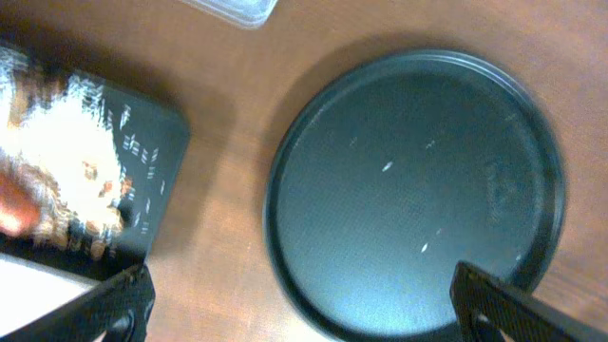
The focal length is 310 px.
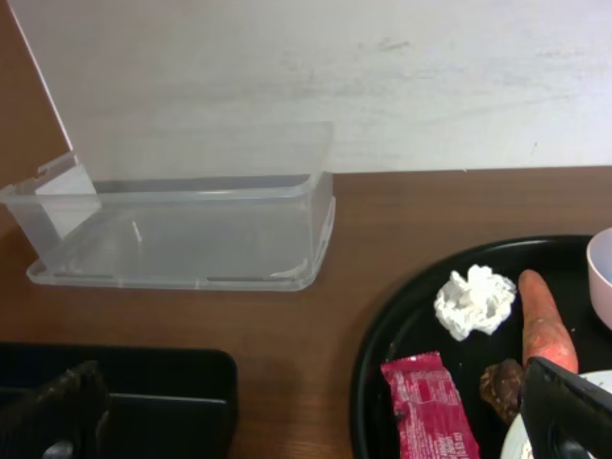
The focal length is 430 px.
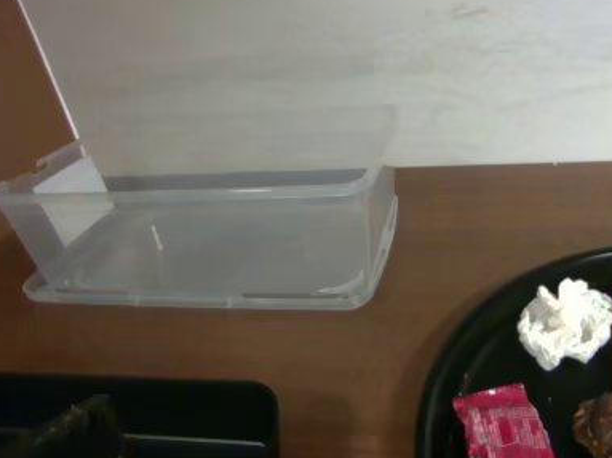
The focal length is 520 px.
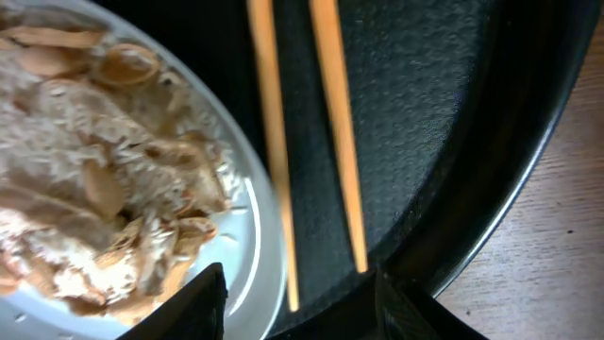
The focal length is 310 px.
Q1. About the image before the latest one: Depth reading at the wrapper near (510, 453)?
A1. 24.1 centimeters.

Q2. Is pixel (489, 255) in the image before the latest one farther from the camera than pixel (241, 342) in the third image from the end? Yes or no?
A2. Yes.

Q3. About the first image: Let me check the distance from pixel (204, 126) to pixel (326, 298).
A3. 24.5 centimeters.

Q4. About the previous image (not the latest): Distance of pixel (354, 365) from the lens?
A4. 34.2 centimeters.

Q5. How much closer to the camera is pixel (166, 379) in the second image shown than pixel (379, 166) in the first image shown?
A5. 6.3 centimeters.

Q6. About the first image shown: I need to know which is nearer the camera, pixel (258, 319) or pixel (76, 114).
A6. Pixel (76, 114).

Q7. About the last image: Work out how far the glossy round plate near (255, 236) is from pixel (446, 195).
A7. 8.1 centimeters.

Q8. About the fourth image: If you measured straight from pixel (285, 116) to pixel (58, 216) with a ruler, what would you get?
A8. 8.8 centimeters.

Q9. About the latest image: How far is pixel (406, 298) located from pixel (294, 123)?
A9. 7.2 centimeters.

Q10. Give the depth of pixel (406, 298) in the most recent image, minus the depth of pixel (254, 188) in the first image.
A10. -27.9 centimeters.

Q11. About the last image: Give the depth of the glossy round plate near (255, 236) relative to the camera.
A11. 13.2 centimeters.

